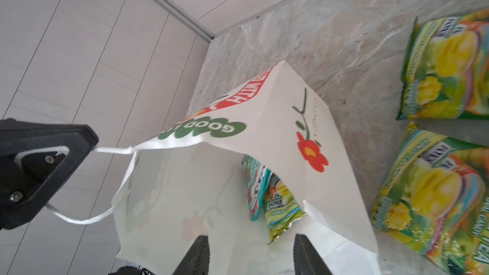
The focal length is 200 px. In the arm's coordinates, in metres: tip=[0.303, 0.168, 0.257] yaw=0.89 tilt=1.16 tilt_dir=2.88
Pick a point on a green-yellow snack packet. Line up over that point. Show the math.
Green-yellow snack packet: at (477, 70)
Going straight down, the gripper lands at: (383, 252)
Offset right in the image ≈ 0.145 m
Offset up in the image ≈ 0.153 m
Image right, in the arm's axes = (cos(yaw), sin(yaw)) = (cos(0.89), sin(0.89)) = (0.629, 0.777)
Image up, in the arm's axes = (-sin(yaw), cos(yaw)) = (-0.777, 0.629)
Move = offset right * image right + offset up * image up = 0.145 * (0.629, 0.777) + 0.153 * (-0.777, 0.629) = (-0.028, 0.209) m
Target = tip + move = (0.303, 0.168) + (-0.028, 0.209) = (0.275, 0.377) m
Distance to move = sqrt((-0.028)^2 + 0.209^2) = 0.211 m
Lined up before moving (within 0.02 m)? 0.211 >= 0.02, so no
